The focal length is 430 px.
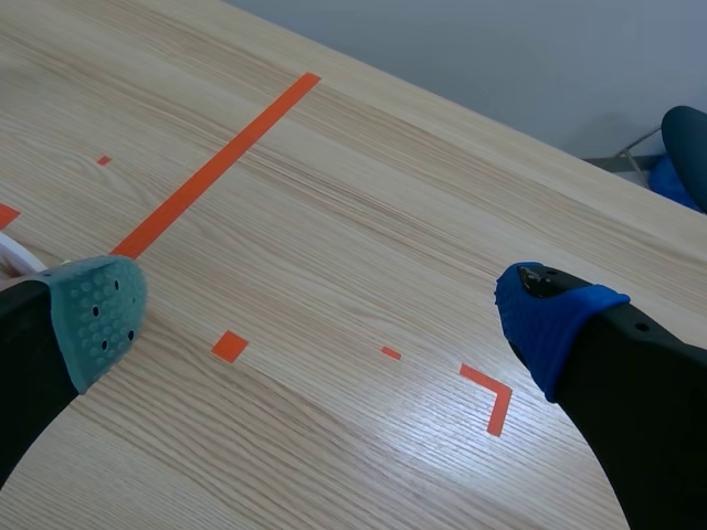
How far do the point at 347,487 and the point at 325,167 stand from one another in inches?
11.42

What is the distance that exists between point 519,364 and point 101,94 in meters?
0.48

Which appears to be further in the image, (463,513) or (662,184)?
(662,184)

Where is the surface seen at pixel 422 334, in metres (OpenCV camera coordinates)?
(0.051, 0.058, 0.356)

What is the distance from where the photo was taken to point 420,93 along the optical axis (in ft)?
1.74

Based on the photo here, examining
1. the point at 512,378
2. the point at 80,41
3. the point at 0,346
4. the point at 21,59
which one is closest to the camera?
the point at 0,346

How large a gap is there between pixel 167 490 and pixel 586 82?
1.50 m

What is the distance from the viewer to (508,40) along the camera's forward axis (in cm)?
117.5

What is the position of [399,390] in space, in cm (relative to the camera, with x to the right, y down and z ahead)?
(2.9, 9.6, 32.7)

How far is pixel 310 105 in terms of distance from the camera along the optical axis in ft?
1.59

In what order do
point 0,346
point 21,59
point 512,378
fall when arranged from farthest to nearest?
1. point 21,59
2. point 512,378
3. point 0,346

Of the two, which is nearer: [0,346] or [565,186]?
[0,346]

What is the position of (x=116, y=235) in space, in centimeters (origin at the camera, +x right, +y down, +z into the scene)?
(-20.1, -2.2, 35.3)

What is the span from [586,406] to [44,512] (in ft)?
1.00

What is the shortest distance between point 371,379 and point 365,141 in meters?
0.26

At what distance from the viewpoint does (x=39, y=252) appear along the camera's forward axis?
1.092 ft

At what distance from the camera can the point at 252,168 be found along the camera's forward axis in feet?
1.37

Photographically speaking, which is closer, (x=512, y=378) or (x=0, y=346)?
(x=0, y=346)

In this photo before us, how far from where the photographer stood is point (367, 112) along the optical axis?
19.44 inches

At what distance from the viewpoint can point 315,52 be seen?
539 mm

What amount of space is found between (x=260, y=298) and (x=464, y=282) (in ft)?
0.59

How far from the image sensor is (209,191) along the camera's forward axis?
39.3 centimetres

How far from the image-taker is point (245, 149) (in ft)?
1.41
